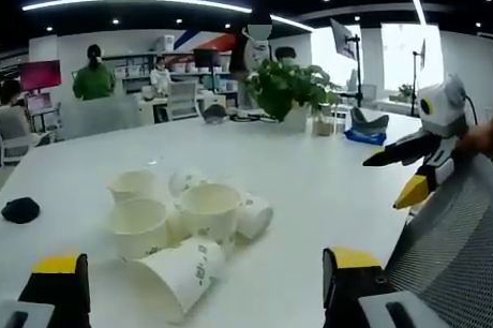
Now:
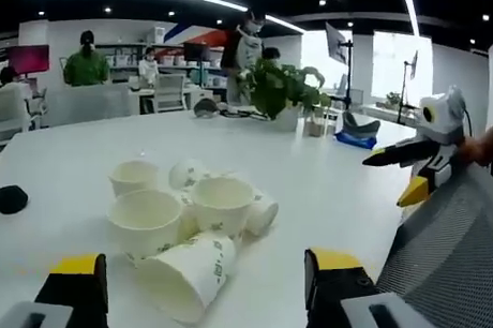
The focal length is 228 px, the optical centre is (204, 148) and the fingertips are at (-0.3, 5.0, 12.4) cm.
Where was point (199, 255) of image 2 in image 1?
[182, 258]
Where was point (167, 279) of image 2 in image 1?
[152, 280]
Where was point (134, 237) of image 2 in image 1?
[125, 241]
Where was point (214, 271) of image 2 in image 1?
[196, 274]
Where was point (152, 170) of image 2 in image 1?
[149, 179]
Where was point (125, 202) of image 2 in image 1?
[119, 209]
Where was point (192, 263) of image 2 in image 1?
[174, 266]
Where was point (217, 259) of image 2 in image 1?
[199, 263]
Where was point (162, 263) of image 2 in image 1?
[145, 265]
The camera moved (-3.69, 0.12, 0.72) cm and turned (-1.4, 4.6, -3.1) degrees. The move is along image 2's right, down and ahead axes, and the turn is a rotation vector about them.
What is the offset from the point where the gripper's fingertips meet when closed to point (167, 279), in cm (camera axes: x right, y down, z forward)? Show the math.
In image 1: (152, 280)
Lens distortion: too large to triangulate
Depth by eye ≈ 18.8 cm
Right of the camera ≈ -3.5 cm
Down from the camera ≈ 12.4 cm
From the fingertips = (right, down, depth) − fingertips = (-3.5, 12.4, 18.8) − (-0.3, 5.0, 12.4) = (-3.2, 7.4, 6.4) cm
Would the fingertips close on that exact spot? no
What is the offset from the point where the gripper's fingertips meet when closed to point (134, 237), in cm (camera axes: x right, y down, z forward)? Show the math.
In image 1: (125, 241)
Lens distortion: too large to triangulate
Depth by eye ≈ 19.0 cm
Right of the camera ≈ -6.4 cm
Down from the camera ≈ 8.1 cm
From the fingertips = (right, down, depth) − fingertips = (-6.4, 8.1, 19.0) − (-0.3, 5.0, 12.4) = (-6.1, 3.1, 6.6) cm
Would the fingertips close on that exact spot? no
